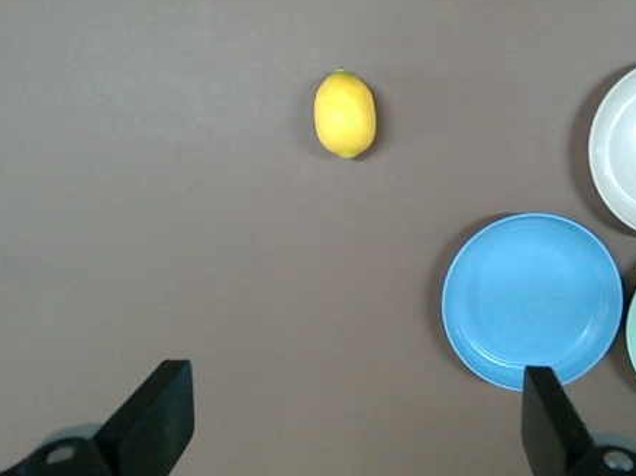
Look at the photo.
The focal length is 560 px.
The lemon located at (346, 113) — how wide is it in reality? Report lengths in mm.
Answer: 60 mm
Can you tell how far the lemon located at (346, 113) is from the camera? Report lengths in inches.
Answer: 21.4 in
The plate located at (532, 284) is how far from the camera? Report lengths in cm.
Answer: 62.4 cm
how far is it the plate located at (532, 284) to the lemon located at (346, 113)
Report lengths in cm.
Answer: 28.1 cm
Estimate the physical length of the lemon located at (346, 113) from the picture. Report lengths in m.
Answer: 0.085 m
